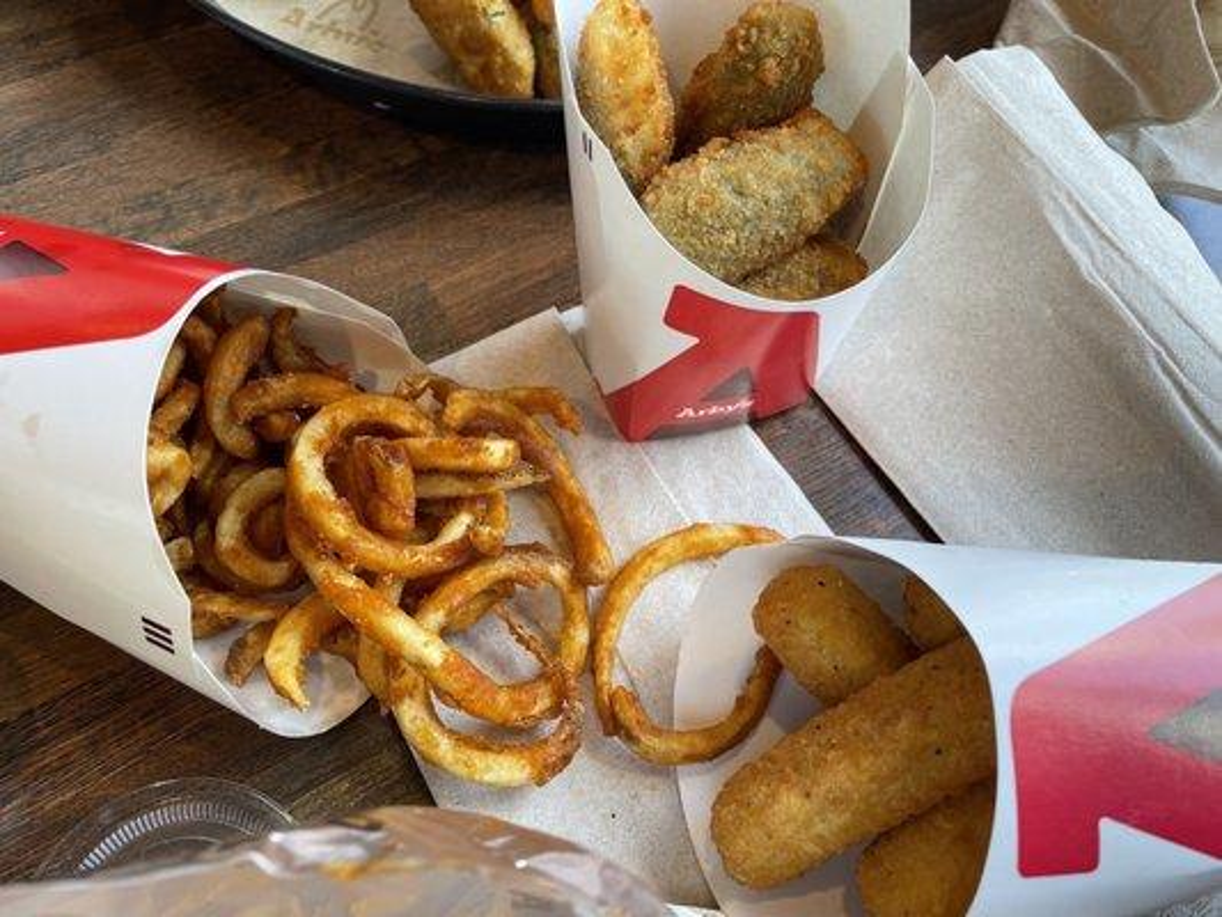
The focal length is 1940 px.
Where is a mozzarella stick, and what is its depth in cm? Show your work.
Position in the image: (858, 769)
Edges: (723, 856), (987, 686)
Size in the image = √((987 − 723)² + (856 − 686)²) = 314 px
True size ≈ 7.0 cm
Distance from the camera = focal length × true size / size in the image = 1940 × 7.0 / 314 = 43.2 cm
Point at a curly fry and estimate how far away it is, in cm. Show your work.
Position in the image: (404, 631)
Edges: (285, 530), (523, 723)
Size in the image = √((523 − 285)² + (723 − 530)²) = 306 px
True size ≈ 7.0 cm
Distance from the camera = focal length × true size / size in the image = 1940 × 7.0 / 306 = 44.4 cm
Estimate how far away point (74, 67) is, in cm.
57.2
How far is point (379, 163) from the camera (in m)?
0.56
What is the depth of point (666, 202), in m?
0.48
